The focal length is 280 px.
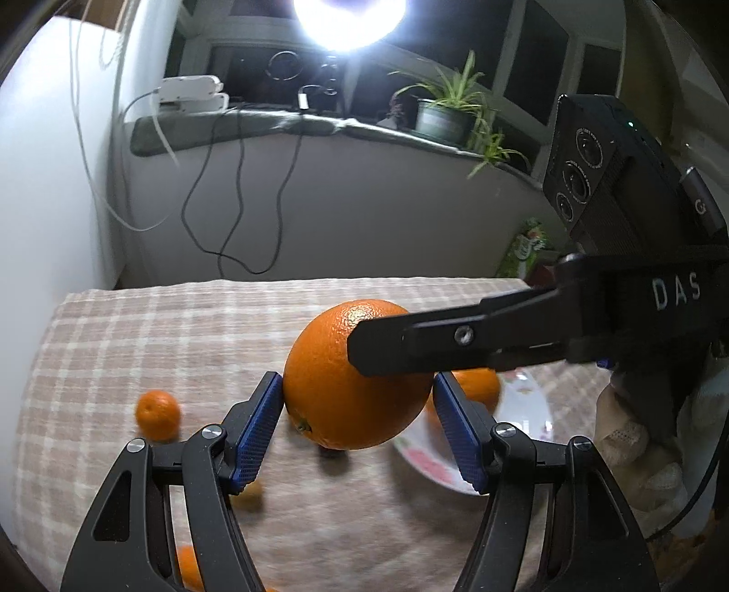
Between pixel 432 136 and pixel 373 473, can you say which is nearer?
pixel 373 473

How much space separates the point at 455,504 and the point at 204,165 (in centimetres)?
60.7

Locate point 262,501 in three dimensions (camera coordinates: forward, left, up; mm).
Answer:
(150, 68, -138)

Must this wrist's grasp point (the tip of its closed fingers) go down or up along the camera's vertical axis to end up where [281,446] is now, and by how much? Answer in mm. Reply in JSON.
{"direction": "down", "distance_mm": 76}

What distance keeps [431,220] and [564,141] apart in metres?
0.656

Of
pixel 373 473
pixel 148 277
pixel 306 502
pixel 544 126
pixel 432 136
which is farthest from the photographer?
pixel 544 126

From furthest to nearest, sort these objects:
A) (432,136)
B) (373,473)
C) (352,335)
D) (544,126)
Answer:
(544,126) → (432,136) → (373,473) → (352,335)

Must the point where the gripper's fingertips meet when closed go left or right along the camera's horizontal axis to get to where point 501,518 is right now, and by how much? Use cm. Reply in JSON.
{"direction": "right", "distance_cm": 3.2}

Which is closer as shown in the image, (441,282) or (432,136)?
(441,282)

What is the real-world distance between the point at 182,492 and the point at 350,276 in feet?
2.148

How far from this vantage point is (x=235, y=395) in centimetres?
21.3

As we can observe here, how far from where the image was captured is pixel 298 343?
0.114 metres

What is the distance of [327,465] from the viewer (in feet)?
0.610

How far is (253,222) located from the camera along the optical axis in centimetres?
54.3

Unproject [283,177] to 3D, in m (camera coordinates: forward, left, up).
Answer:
(0.506, 0.152, 0.251)

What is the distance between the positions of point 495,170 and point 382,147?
370 millimetres

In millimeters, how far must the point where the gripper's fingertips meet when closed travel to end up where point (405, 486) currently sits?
122

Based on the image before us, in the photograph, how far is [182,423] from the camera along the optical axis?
6.98 inches

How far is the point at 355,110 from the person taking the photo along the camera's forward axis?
43.04 inches

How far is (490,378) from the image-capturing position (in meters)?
0.210

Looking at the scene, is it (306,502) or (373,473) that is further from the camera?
(373,473)

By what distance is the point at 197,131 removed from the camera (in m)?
0.379

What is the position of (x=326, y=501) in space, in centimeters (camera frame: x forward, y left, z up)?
(16.2, 2.3, -14.1)

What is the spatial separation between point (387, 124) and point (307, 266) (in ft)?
2.667

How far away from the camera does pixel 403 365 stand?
0.267 ft

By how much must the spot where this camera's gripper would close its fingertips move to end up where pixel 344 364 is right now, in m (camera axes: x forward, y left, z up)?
(-0.032, 0.005, 0.013)

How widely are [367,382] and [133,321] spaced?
28.4 centimetres
